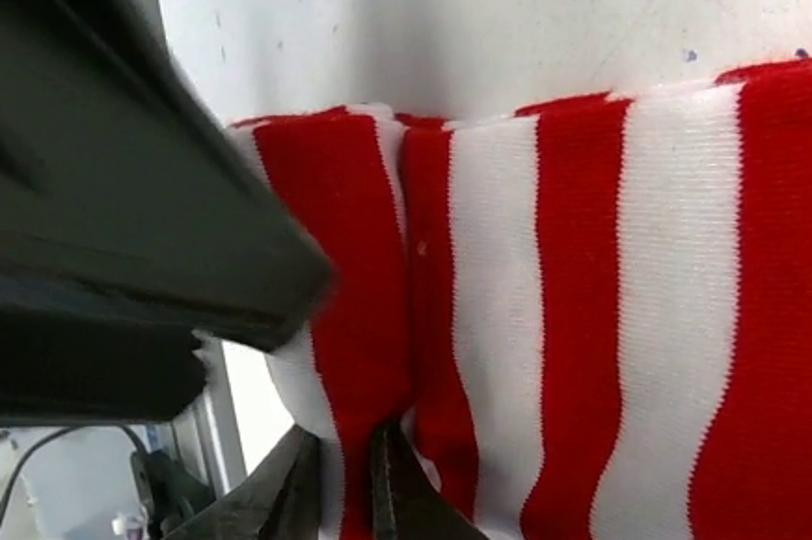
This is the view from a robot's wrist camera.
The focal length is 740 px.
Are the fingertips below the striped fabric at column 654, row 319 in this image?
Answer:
Yes
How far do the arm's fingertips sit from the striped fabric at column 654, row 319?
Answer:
Approx. 7.4 cm
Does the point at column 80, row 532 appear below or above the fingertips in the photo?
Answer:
Below
